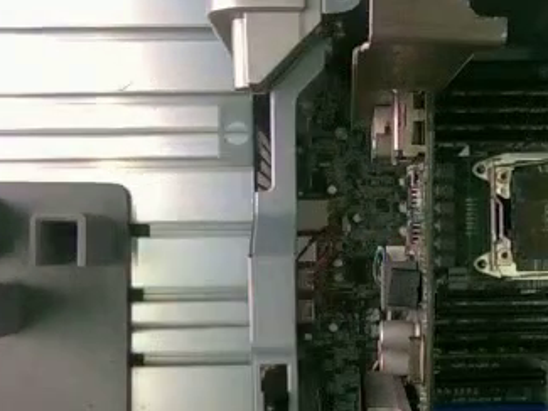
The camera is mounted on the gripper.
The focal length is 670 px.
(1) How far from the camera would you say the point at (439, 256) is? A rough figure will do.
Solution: 0.38 m
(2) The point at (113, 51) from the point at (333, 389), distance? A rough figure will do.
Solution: 0.24 m
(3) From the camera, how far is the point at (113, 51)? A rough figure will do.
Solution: 0.43 m
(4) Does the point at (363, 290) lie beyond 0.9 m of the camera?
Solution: No
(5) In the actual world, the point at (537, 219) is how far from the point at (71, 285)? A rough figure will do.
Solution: 0.28 m
